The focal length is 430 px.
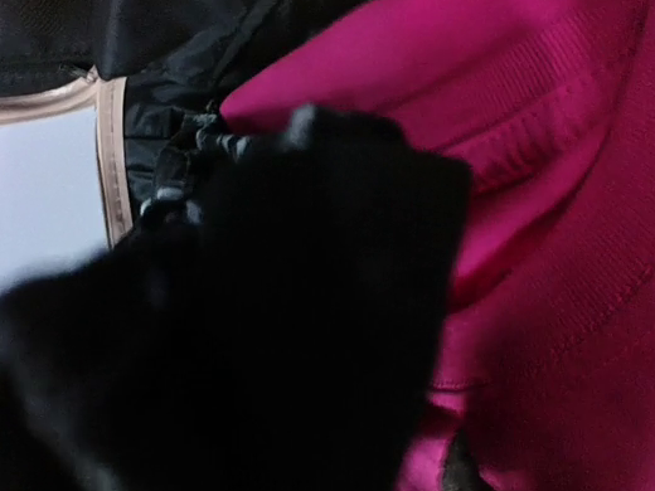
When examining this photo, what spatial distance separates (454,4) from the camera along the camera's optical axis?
0.082 metres

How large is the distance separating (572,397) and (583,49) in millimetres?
65

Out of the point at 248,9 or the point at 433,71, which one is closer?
the point at 433,71

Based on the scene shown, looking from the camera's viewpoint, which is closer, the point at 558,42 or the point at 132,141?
the point at 558,42

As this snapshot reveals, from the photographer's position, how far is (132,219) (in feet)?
0.977

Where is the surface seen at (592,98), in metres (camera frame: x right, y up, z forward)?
(0.050, 0.028, 0.068)

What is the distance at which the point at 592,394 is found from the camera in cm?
6.6

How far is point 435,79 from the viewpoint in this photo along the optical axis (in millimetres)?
94

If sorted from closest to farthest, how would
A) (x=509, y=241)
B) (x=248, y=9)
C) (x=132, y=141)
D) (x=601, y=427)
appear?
(x=601, y=427)
(x=509, y=241)
(x=248, y=9)
(x=132, y=141)

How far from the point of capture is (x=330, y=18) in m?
0.165

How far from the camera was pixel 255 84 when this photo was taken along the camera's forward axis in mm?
157

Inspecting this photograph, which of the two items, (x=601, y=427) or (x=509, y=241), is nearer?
(x=601, y=427)

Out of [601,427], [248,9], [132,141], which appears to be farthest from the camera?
[132,141]

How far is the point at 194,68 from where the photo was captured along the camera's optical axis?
0.227 metres

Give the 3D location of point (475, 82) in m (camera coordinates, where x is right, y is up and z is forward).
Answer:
(0.032, 0.035, 0.085)

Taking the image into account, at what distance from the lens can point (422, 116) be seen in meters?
0.099

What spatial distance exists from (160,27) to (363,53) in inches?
5.22

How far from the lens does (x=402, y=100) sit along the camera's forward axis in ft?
0.337

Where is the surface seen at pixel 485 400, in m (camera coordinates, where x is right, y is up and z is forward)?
(0.035, -0.033, 0.086)

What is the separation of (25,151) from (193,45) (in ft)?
0.615

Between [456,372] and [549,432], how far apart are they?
2.6cm

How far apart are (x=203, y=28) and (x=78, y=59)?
0.387ft

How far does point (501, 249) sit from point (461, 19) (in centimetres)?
5.0
